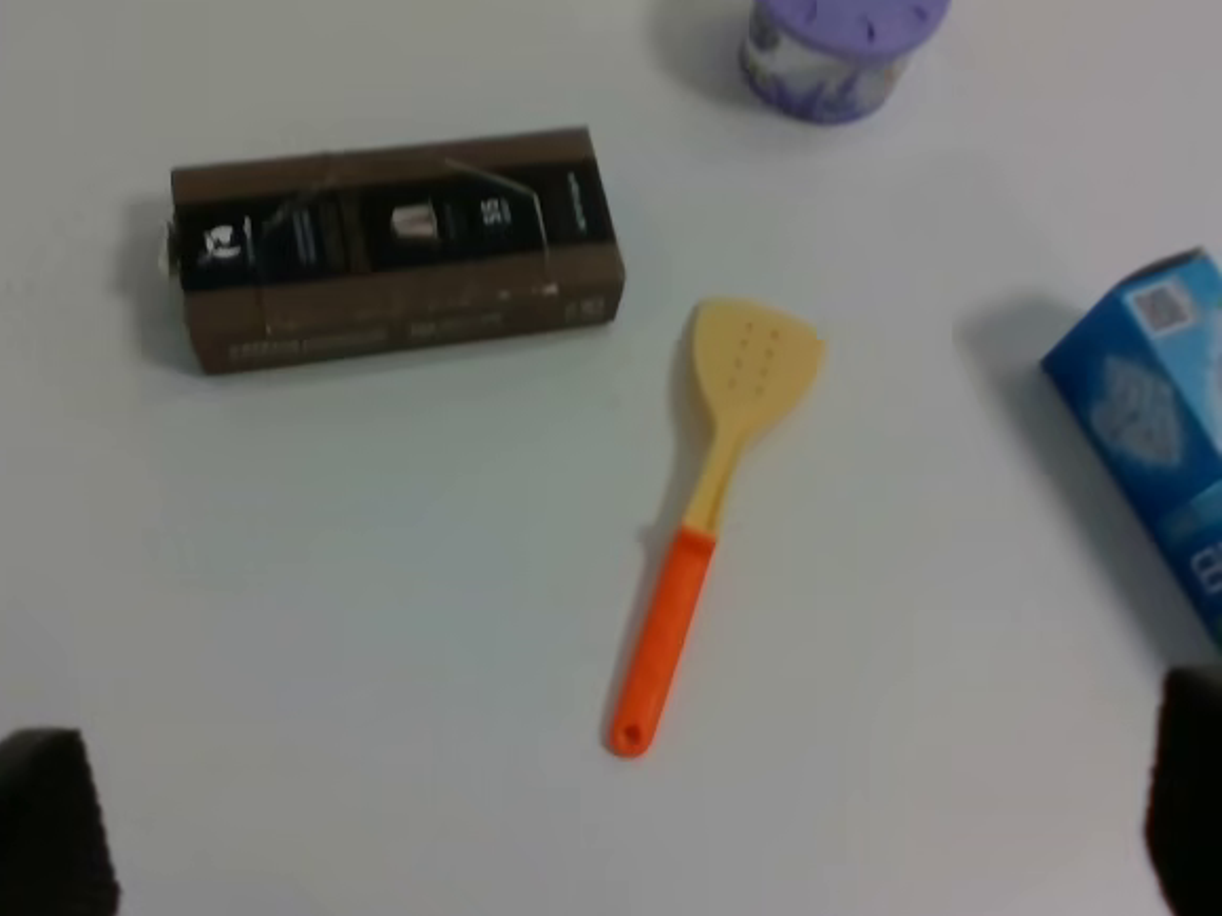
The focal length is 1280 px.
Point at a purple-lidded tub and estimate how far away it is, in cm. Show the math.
Position in the image: (843, 17)
Opposite edges: (748, 29), (938, 29)
Span in pixels = 938 - 748 = 190 px
Real span ≈ 7.2 cm
Distance from the camera = focal length × real span / span in pixels = 1280 × 7.2 / 190 = 48.5 cm
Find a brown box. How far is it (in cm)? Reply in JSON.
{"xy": [395, 247], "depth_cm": 44.5}
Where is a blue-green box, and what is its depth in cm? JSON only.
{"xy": [1159, 431], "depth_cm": 44.3}
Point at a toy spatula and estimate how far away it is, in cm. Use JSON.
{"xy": [710, 518], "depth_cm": 44.3}
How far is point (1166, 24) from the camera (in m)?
0.574
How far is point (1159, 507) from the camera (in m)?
0.455
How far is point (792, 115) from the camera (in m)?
0.531
